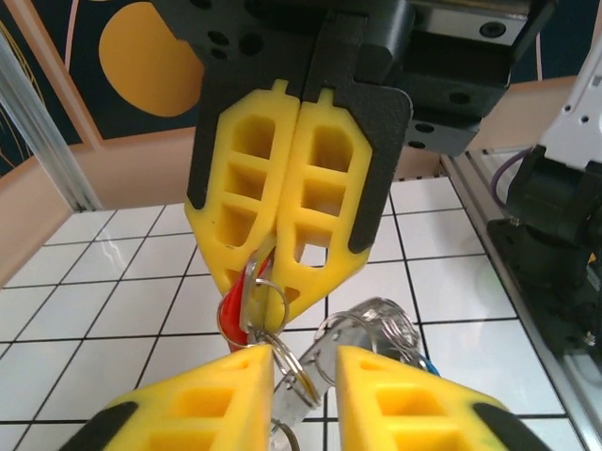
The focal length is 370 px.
distance from camera to the red tag at pixel (230,320)? (in mm) 96 mm.
How far from the camera would you say the spot at (519,328) is? (in mm) 371 mm.
distance camera the spot at (301,230)
(in mm) 99 mm.
So how far away from us is the spot at (288,283) in this picture? (in mm) 99 mm.
Is the spot at (601,323) located more distant from the camera compared to the spot at (218,24)? Yes.
What's the camera depth reading for the spot at (418,76)? (in mm) 109 mm.
